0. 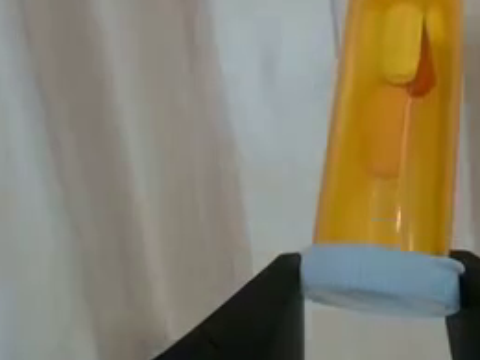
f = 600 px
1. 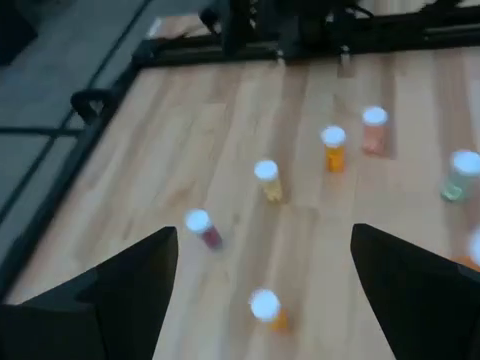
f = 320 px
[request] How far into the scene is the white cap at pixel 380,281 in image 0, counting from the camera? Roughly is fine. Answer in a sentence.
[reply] The depth at the white cap at pixel 380,281 in image 0 is 9 cm.
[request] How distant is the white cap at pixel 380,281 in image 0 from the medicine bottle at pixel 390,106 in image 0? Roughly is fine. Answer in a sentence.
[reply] In the real scene, the medicine bottle at pixel 390,106 in image 0 and the white cap at pixel 380,281 in image 0 are separated by 3 cm, point to point.
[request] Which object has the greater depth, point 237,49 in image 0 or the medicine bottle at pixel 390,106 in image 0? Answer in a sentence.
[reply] Of the pair point 237,49 in image 0 and the medicine bottle at pixel 390,106 in image 0, the one farther out is point 237,49 in image 0.
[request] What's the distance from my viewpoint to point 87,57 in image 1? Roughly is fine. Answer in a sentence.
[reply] The z-distance from the camera to point 87,57 in image 1 is 256 cm.
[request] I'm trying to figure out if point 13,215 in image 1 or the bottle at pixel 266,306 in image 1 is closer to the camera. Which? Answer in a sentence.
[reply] Looking at point 13,215 in image 1 and the bottle at pixel 266,306 in image 1, the camera sits closer to the bottle at pixel 266,306 in image 1.
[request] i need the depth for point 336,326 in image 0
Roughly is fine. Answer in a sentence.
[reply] By my estimate, point 336,326 in image 0 is 23 cm from the camera.
